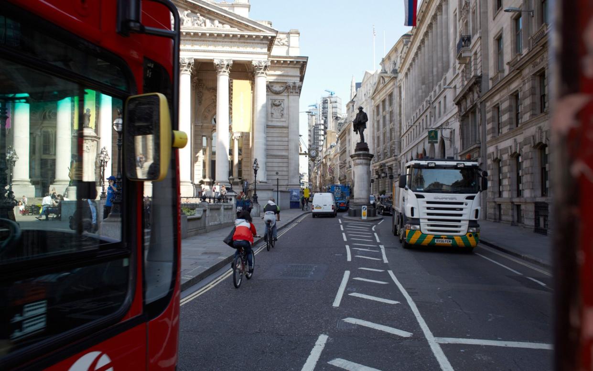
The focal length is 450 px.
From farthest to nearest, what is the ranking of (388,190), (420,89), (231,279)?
(388,190)
(420,89)
(231,279)

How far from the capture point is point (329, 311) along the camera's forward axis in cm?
733

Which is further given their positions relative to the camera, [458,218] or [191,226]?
[191,226]

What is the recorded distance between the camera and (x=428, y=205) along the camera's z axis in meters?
15.0

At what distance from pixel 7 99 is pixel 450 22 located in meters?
47.9

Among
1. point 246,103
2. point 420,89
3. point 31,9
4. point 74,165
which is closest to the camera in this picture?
point 31,9

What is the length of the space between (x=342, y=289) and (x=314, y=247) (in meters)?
7.46

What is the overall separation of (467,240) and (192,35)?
35559 mm

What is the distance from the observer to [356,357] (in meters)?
5.23

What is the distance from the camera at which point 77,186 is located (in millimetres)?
2316

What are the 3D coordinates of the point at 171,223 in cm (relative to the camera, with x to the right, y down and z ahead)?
(-82, 25, 297)

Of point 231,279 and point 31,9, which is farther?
point 231,279

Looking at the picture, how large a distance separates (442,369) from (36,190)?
14.4 ft

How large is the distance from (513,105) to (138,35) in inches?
1083

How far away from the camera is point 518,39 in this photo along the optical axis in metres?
26.1

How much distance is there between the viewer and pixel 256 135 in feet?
154

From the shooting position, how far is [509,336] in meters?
6.14

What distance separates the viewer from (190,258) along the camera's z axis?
1309 cm

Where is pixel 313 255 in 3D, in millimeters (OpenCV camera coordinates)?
(538, 2235, 14555)

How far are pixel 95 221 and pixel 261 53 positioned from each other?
146ft

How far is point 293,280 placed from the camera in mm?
10180

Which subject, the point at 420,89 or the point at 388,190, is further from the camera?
the point at 388,190

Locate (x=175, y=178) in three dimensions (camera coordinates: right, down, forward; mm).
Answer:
(-805, -46, 3016)
